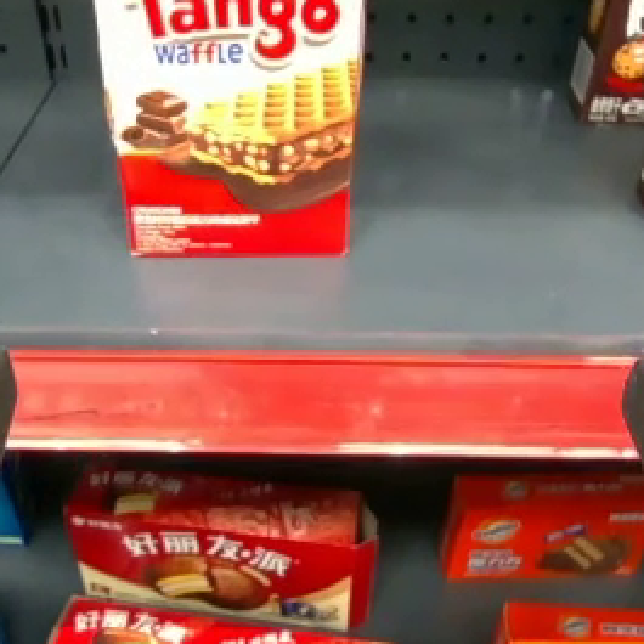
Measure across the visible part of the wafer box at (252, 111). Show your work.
Real span: about 9.1 cm
Opposite edges: (108, 111), (358, 111)
Apparent span = 358 - 108 = 250 px
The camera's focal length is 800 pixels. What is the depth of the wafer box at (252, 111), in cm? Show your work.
Depth = focal length * real span / apparent span = 800 * 9.1 / 250 = 29.1 cm
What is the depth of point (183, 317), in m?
0.29
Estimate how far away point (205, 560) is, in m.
0.58
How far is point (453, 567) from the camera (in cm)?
61.5
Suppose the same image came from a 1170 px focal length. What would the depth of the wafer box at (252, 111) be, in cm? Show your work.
Depth = focal length * real span / apparent span = 1170 * 9.1 / 250 = 42.6 cm
